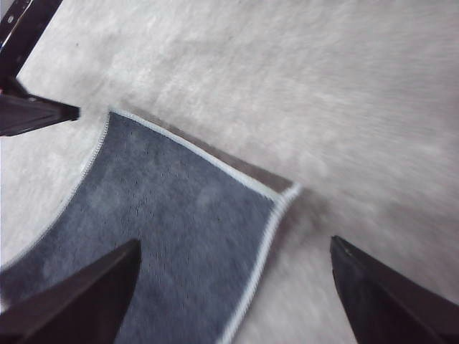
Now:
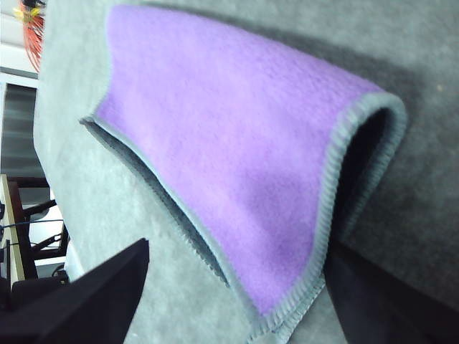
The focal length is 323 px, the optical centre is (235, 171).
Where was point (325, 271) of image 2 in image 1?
on the gripper
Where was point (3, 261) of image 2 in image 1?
out of view
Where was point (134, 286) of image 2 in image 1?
on the gripper
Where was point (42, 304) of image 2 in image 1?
on the gripper
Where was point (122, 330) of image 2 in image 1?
on the gripper
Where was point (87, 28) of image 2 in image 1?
[29, 177]
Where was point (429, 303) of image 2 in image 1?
on the gripper
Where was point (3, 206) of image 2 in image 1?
out of view
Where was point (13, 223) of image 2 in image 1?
out of view
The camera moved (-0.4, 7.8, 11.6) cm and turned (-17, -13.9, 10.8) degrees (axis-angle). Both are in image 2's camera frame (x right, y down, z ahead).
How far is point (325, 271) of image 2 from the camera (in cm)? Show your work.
In image 1: it moves with the camera, so can't triangulate
Depth ≈ 12.0 cm
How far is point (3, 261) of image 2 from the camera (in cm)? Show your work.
In image 1: out of view, so can't triangulate
Depth ≈ 95.7 cm
